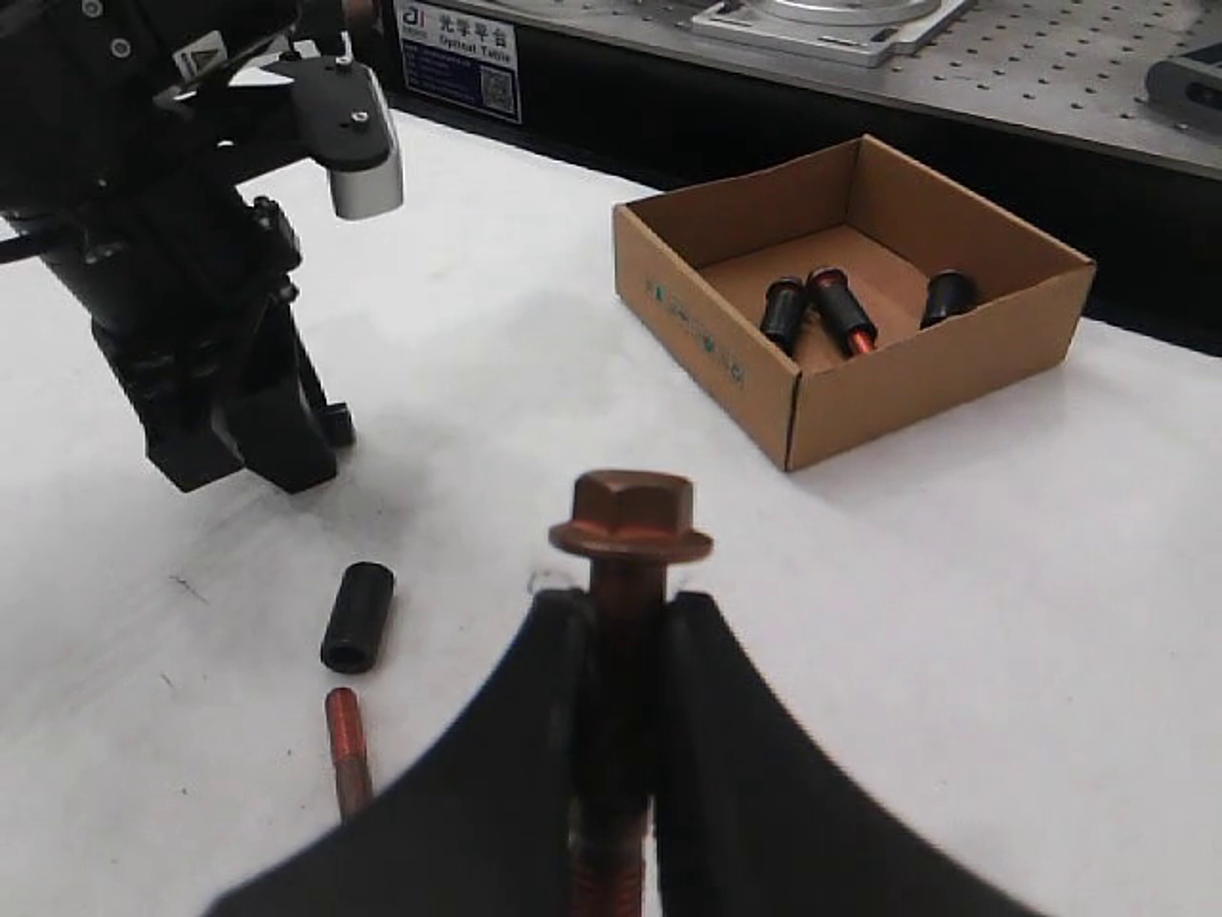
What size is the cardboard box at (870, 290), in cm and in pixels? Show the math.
Actual size: about 16.6 cm
Edge pixels: (668, 348), (1052, 239)
Size in pixels = sqrt((1052 - 668)^2 + (348 - 239)^2) = 399 px
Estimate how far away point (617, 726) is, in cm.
10.9
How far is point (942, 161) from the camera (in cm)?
49.5
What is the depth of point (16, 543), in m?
0.353
